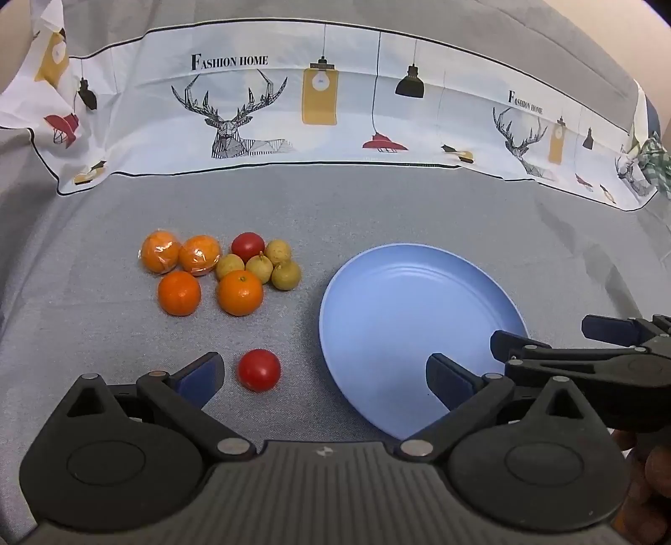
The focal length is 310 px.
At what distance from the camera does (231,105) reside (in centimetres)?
44.6

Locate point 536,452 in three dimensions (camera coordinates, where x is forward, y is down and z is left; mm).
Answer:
(50, 38, -46)

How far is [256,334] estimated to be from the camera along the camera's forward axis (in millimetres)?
249

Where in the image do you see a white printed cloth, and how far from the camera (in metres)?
(318, 100), 0.471 metres

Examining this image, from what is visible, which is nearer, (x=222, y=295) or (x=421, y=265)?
(x=222, y=295)

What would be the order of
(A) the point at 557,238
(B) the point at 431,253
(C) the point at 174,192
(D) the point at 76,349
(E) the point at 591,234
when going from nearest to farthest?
(D) the point at 76,349, (B) the point at 431,253, (C) the point at 174,192, (A) the point at 557,238, (E) the point at 591,234

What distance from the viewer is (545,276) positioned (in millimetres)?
346

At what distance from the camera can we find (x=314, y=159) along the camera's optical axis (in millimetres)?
421

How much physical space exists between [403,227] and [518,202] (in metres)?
0.25

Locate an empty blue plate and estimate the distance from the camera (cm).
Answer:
(402, 302), 28.2 cm

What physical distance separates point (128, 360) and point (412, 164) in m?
0.45

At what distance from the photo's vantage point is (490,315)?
282 mm

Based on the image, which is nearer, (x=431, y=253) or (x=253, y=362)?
(x=253, y=362)

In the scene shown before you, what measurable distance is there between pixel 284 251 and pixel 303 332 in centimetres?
8.2

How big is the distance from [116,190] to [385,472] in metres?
0.42

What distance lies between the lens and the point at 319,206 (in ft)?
1.18

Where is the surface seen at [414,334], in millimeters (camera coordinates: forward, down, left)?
(263, 46, -76)

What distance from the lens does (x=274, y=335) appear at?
0.824 ft

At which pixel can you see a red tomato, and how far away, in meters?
[248,245], 0.286 meters

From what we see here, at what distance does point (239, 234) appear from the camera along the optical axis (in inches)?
12.46
